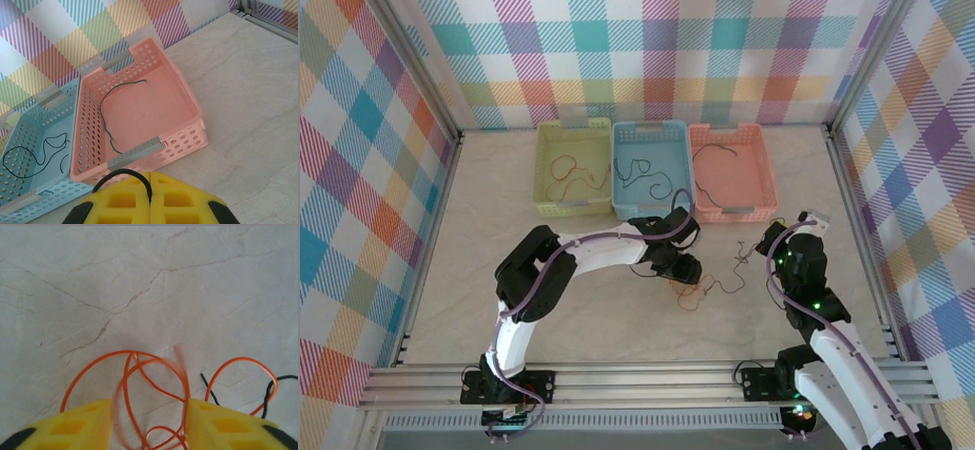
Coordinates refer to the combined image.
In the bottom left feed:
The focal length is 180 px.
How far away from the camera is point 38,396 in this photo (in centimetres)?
8.8

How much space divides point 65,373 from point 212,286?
0.099m

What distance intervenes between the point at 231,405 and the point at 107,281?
0.431 ft

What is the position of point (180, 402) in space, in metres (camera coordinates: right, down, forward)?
(0.023, 0.043, 0.124)

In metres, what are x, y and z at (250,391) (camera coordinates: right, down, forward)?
(0.087, 0.044, 0.150)

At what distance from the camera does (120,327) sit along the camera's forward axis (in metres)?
0.097

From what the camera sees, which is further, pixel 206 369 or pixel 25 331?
pixel 206 369

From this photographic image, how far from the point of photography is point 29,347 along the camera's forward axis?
3.26 inches

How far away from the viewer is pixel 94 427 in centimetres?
6.4

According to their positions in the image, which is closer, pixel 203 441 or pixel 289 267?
pixel 203 441

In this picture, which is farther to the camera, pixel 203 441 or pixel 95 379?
pixel 95 379

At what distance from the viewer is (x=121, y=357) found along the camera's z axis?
101 mm

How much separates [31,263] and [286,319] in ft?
0.595

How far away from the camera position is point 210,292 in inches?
4.54

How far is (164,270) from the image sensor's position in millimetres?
100

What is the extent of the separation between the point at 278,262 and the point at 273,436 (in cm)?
12.9

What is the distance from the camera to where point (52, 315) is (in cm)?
8.4
